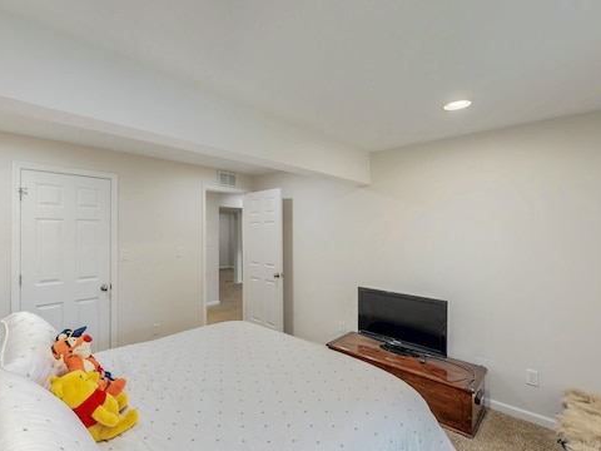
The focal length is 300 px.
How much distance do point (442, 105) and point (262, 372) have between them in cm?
208

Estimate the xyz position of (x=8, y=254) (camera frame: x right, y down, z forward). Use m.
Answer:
(-2.61, 0.26, 2.48)

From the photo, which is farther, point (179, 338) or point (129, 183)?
point (129, 183)

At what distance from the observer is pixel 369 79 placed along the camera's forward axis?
69.7 inches

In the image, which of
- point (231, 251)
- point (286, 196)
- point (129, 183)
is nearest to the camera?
point (129, 183)

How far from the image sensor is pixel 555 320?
8.16 feet

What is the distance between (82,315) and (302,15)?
10.9 ft

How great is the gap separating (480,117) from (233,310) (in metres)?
4.71

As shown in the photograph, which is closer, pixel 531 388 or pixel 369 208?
pixel 531 388

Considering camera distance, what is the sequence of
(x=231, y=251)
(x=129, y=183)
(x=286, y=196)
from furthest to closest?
(x=231, y=251)
(x=286, y=196)
(x=129, y=183)

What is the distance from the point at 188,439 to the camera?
3.84ft

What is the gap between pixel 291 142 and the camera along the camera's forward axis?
245 cm

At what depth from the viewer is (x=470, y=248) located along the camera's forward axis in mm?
2817

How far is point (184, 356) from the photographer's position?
1.91 m

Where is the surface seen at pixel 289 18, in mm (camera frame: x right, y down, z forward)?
(-51, -840, 1237)

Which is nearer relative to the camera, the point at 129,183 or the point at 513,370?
the point at 513,370

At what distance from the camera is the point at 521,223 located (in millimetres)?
2606

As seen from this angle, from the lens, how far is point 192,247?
3.89m

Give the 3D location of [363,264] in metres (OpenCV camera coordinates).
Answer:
(0.68, 0.44, 3.48)

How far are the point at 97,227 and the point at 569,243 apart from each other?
4182 millimetres

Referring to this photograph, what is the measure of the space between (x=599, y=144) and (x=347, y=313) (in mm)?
2575

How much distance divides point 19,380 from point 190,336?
1356 millimetres

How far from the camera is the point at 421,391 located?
2.50 meters
